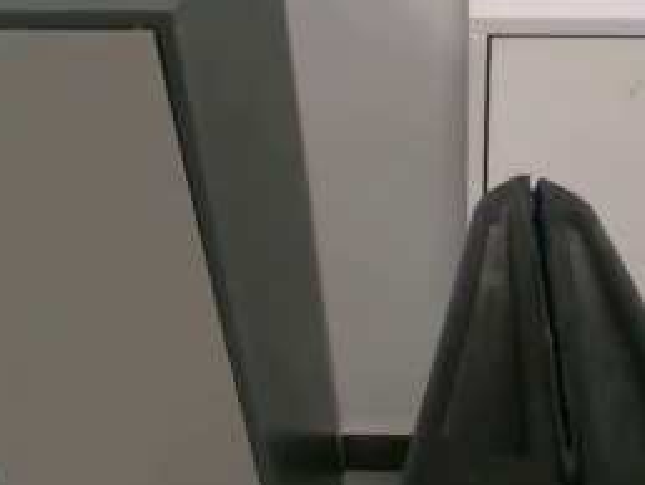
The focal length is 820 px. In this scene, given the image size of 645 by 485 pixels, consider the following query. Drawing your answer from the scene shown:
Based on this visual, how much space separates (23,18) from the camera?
1.602 ft

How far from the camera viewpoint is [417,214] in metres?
0.862

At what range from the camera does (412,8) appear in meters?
0.730

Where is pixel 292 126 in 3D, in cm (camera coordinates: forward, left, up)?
(77.9, 2.5, 10.6)

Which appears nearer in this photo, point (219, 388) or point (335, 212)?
point (219, 388)

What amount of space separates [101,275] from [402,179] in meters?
0.340

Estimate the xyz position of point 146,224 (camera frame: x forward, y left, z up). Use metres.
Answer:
(0.563, 0.109, 0.012)

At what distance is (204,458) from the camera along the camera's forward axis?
28.41 inches

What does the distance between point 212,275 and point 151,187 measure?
2.99 inches

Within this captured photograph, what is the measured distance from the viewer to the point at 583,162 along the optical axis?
0.485 metres

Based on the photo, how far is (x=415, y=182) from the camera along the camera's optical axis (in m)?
0.838

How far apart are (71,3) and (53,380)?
12.19 inches

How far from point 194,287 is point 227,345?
5.8cm

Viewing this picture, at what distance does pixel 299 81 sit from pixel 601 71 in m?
0.388

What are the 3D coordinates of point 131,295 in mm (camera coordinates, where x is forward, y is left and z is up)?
(606, 127, -36)

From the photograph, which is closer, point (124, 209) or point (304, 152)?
point (124, 209)

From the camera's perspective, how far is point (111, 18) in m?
0.479

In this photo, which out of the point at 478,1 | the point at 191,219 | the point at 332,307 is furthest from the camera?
the point at 332,307

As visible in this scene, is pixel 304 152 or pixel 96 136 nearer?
pixel 96 136

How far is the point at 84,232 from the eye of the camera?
0.576 m

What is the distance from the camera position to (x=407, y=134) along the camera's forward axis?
2.647ft

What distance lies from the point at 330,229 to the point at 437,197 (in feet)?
0.397

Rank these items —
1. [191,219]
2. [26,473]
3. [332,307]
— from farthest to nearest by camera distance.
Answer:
[332,307] > [26,473] > [191,219]
